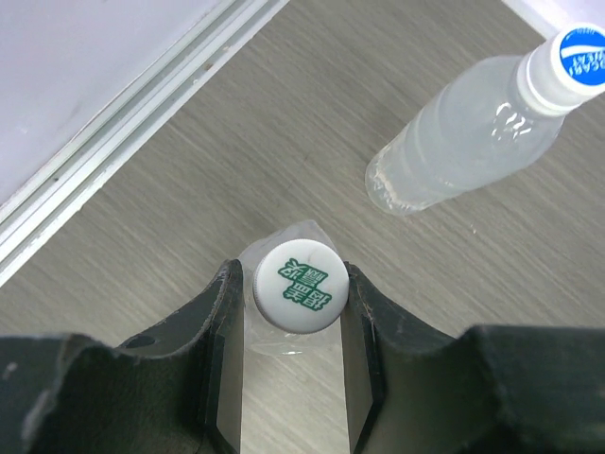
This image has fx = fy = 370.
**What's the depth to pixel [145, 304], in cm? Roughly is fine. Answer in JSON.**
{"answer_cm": 30}

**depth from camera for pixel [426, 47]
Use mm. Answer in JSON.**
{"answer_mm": 378}

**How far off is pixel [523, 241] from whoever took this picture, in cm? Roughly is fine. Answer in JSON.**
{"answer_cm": 36}

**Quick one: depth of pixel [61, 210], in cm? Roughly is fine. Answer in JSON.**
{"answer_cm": 31}

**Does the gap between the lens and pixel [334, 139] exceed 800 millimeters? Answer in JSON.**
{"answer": false}

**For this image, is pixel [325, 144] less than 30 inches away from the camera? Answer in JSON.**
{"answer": true}

